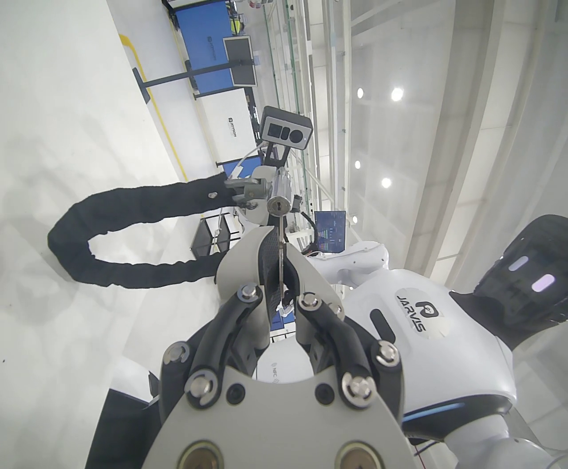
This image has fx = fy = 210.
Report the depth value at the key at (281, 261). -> about 12.0 cm
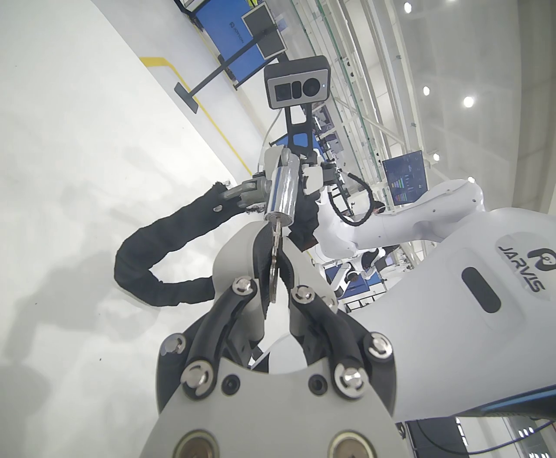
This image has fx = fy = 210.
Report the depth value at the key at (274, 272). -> about 12.1 cm
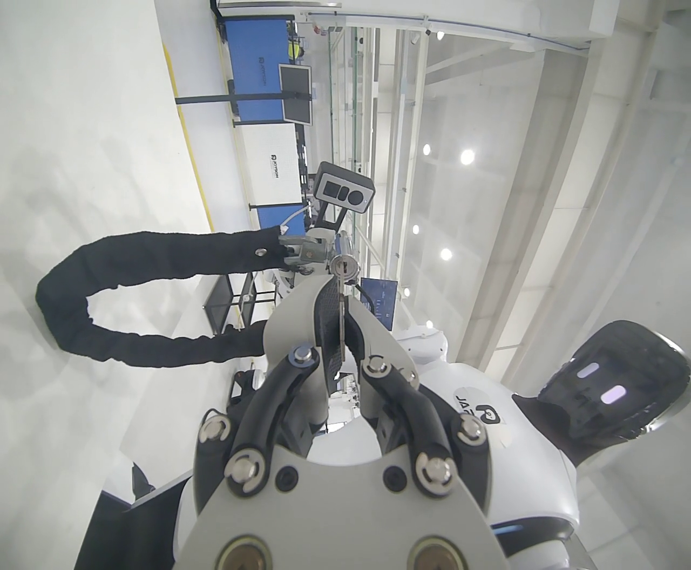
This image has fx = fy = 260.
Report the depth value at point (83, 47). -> about 24.6 cm
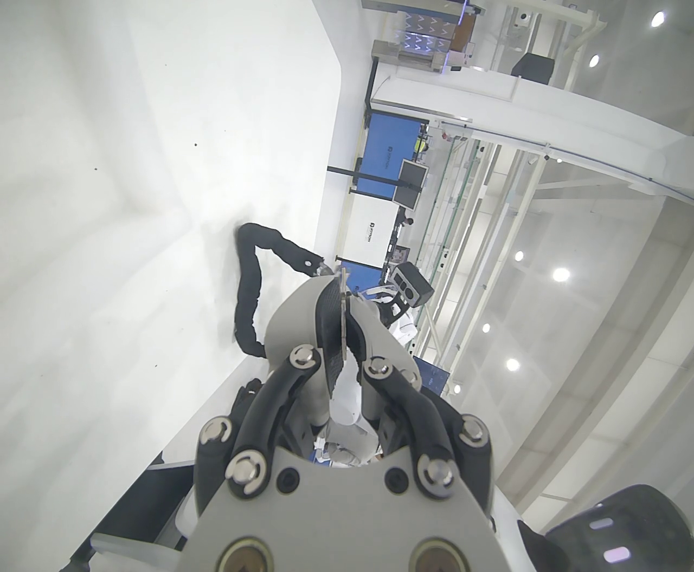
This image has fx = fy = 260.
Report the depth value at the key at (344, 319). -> about 12.3 cm
